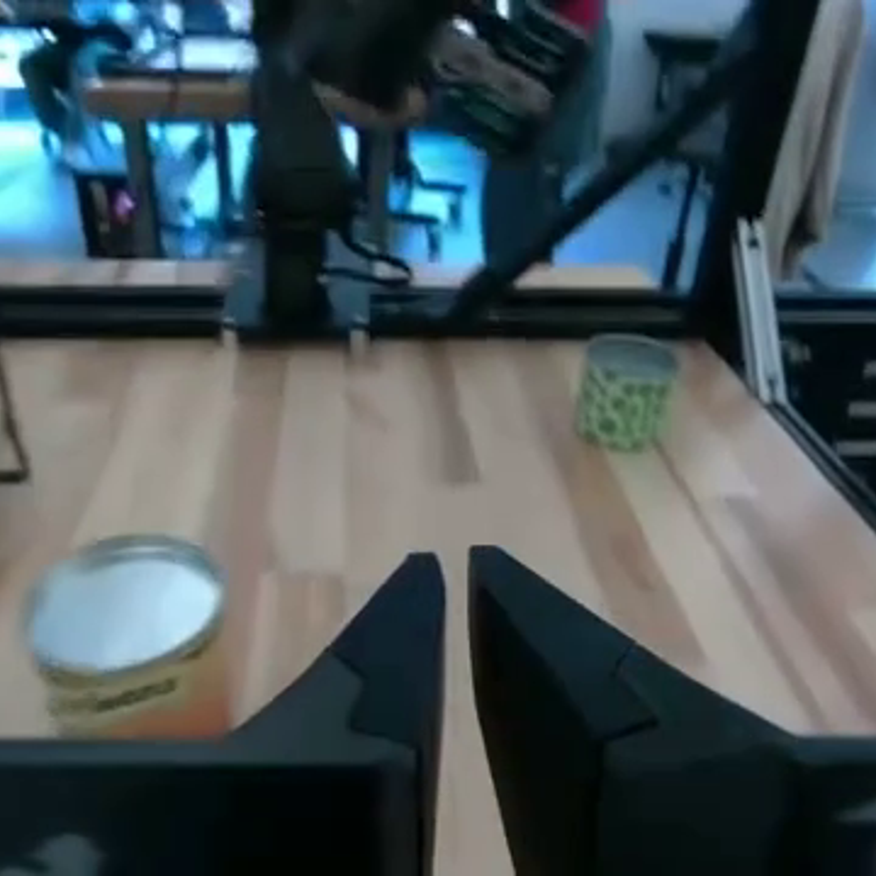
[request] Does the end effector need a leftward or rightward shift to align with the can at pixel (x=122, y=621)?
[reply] Left
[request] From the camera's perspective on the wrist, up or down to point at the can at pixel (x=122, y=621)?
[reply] Down
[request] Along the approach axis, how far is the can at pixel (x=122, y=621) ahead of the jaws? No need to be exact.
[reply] Roughly 14 cm
